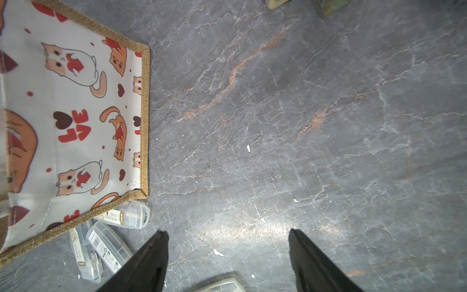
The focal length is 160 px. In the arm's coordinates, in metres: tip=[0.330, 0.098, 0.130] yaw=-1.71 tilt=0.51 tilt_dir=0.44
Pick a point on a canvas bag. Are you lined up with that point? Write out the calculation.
Canvas bag: at (75, 71)
Going straight down, the gripper lands at: (257, 183)
Offset right in the image ≈ -0.164 m
Offset up in the image ≈ 0.114 m
Image right, in the arm's axes = (cos(yaw), sin(yaw)) = (cos(-1.71), sin(-1.71)) = (-0.139, -0.990)
Image up, in the arm's axes = (-sin(yaw), cos(yaw)) = (0.990, -0.139)
Move = offset right × image right + offset up × image up = -0.164 × (-0.139, -0.990) + 0.114 × (0.990, -0.139) = (0.136, 0.147) m
Target = tip + move = (0.330, 0.098) + (0.136, 0.147) = (0.466, 0.245) m
Length of the move = √(0.136² + 0.147²) = 0.200 m
Lined up (within 0.02 m)? 0.200 ≥ 0.02, so no
